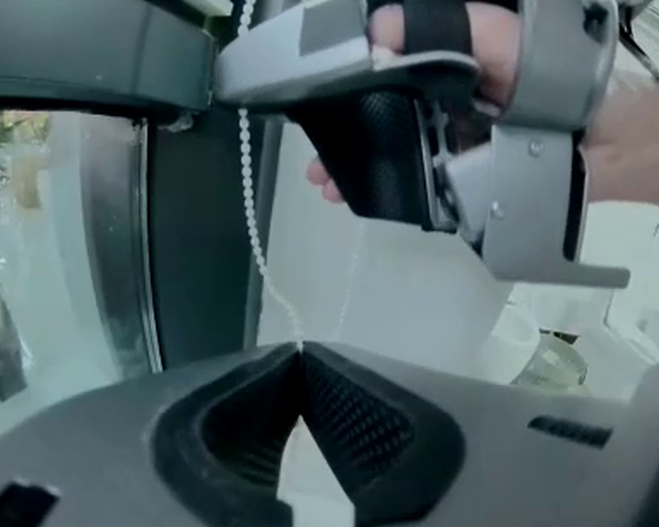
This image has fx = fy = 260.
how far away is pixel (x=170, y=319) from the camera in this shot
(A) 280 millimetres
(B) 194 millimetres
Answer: A
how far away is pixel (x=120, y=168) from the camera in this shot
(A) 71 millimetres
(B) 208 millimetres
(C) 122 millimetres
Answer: B
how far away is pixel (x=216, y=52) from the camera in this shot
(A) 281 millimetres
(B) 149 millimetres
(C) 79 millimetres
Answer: B
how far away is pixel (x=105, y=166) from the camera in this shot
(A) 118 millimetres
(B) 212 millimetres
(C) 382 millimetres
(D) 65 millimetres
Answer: B
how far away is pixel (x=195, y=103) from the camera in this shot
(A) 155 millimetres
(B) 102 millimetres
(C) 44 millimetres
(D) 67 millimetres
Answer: A
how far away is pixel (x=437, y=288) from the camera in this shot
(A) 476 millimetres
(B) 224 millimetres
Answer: B
